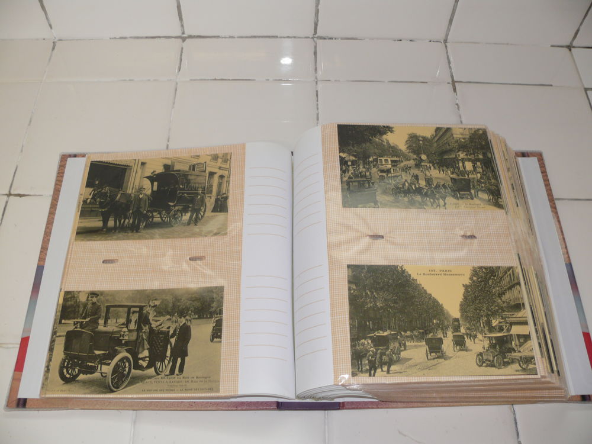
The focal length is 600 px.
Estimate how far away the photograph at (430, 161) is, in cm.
53.4
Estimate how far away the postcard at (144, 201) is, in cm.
55.7
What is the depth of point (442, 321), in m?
0.462
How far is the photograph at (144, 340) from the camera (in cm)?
49.1
